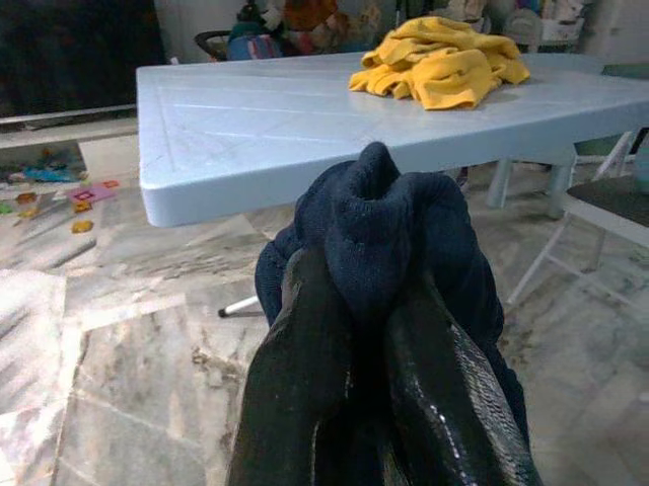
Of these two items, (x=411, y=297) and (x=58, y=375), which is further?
(x=58, y=375)

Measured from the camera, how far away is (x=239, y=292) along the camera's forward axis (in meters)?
1.333

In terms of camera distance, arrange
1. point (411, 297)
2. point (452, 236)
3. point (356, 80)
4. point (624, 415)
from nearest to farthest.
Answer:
point (411, 297) → point (452, 236) → point (356, 80) → point (624, 415)

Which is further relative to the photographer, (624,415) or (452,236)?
(624,415)

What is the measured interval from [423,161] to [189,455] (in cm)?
80.1

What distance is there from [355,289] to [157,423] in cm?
104.5

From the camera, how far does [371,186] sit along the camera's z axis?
8.6 cm

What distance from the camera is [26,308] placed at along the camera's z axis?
1288 mm

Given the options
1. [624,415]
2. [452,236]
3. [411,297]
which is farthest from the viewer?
[624,415]

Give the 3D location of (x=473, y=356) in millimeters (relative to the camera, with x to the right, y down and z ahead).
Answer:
(22, 17, 61)

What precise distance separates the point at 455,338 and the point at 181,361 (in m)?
1.150

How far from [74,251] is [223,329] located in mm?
777

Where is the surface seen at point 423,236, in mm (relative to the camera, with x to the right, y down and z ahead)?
(20, -1, 86)

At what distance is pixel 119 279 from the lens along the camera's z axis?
1.404 m

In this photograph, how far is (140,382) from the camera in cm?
104.2

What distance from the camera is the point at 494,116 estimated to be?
0.506 metres

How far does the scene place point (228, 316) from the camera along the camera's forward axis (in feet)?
4.049

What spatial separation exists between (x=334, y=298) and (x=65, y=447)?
110.6 cm

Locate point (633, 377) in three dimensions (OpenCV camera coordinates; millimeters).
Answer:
(777, 341, 1041)

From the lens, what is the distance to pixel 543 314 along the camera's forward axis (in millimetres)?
1236

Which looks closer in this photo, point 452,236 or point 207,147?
point 452,236

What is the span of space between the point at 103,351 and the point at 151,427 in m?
0.310

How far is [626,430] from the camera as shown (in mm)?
925
